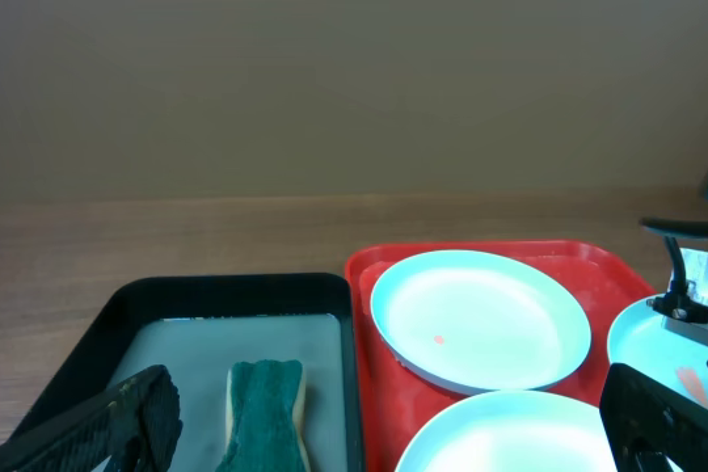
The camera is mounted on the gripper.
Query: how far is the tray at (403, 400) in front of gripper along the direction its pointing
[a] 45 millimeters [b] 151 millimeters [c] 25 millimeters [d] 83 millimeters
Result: [b] 151 millimeters
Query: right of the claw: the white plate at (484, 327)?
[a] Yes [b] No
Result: [a] Yes
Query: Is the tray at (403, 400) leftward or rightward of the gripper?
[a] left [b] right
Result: [b] right
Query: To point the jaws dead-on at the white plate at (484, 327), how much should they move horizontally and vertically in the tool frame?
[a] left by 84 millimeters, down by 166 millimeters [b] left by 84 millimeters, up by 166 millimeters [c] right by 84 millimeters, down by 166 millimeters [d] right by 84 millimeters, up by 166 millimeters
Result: [c] right by 84 millimeters, down by 166 millimeters
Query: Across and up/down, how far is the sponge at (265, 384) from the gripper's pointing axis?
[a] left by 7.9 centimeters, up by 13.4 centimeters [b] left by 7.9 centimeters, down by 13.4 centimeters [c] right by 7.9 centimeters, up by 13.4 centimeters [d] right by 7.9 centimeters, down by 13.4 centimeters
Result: [b] left by 7.9 centimeters, down by 13.4 centimeters
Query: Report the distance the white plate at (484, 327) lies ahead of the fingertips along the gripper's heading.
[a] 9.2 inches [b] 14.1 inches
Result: [a] 9.2 inches
